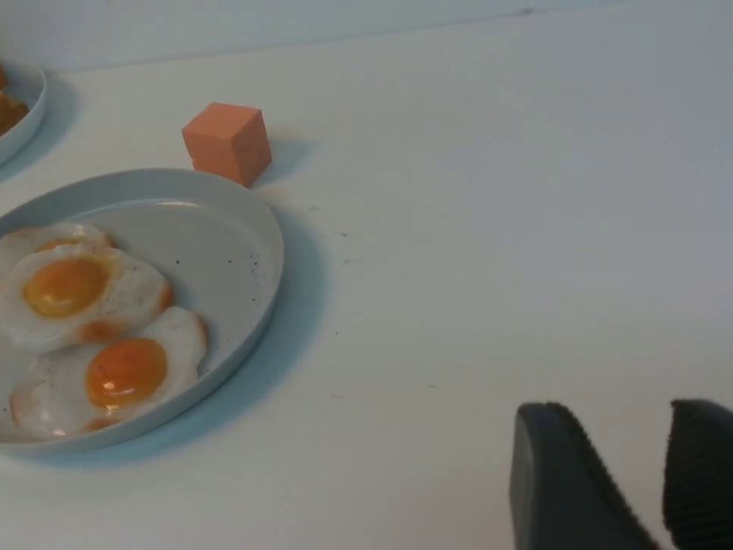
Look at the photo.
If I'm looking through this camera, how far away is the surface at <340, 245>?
Around 0.403 meters.

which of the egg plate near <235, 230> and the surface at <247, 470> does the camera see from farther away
Probably the egg plate near <235, 230>.

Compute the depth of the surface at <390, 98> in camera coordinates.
The camera is 0.522 meters from the surface at <390, 98>.

